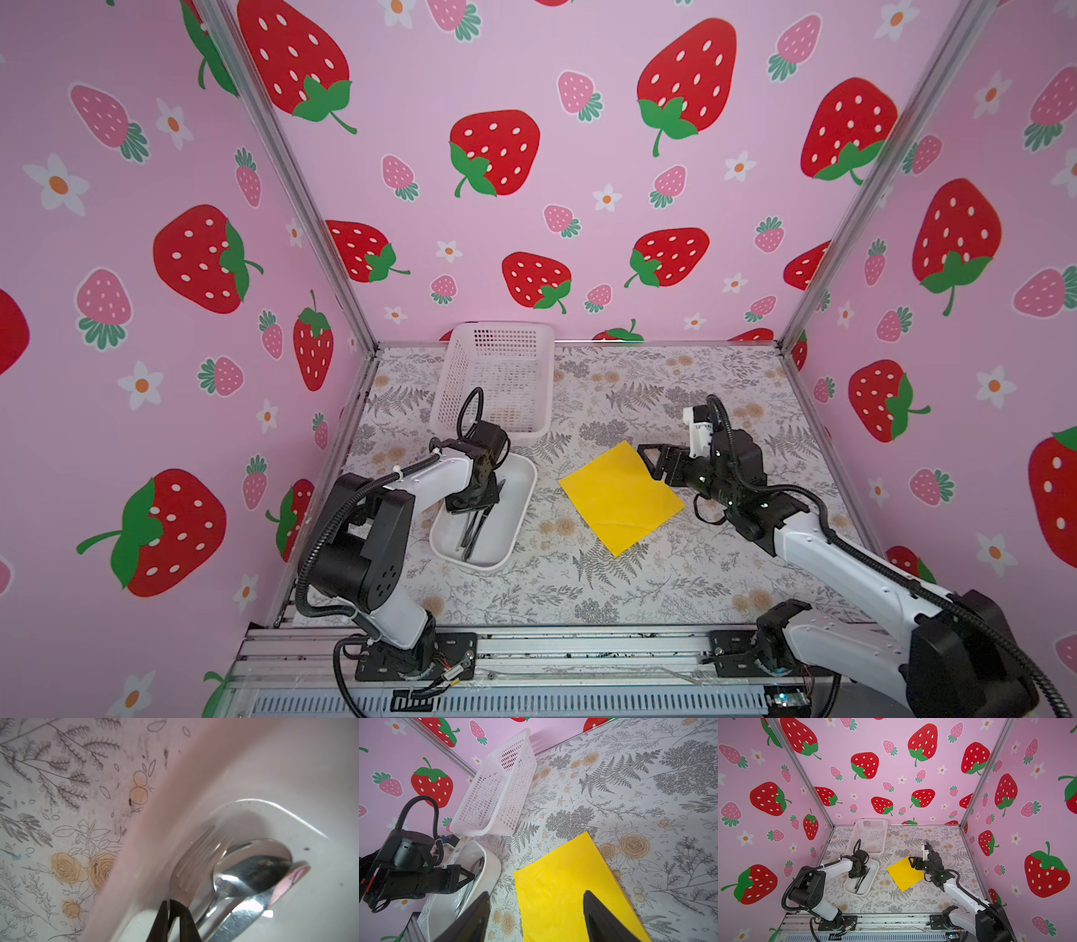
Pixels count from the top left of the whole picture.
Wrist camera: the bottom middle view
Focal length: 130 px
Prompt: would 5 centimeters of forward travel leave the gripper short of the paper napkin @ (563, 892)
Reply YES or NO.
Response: YES

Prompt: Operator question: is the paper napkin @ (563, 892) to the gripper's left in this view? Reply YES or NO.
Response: NO

